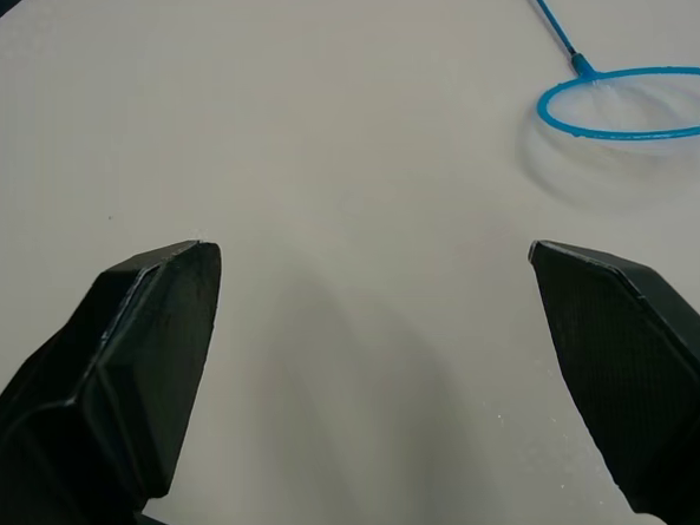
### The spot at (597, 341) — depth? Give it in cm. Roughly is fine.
7 centimetres

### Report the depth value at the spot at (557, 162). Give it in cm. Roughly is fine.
15 centimetres

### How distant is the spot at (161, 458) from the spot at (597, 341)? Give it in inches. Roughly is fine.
3 inches

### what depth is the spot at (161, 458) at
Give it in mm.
68 millimetres

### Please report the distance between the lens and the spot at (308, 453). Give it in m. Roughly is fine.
0.11 metres

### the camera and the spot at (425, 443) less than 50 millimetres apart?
no

